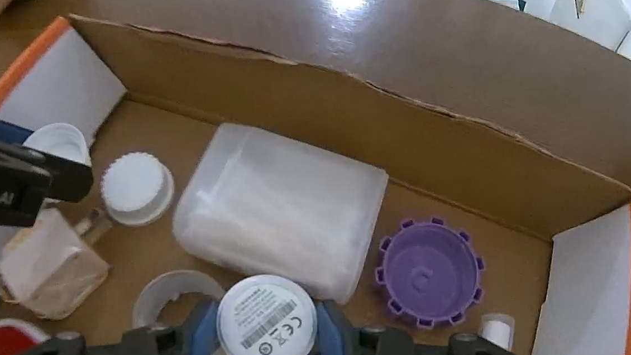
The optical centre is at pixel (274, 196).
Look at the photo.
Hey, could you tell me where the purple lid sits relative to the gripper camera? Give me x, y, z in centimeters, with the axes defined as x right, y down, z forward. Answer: (7.5, 2.6, 18.0)
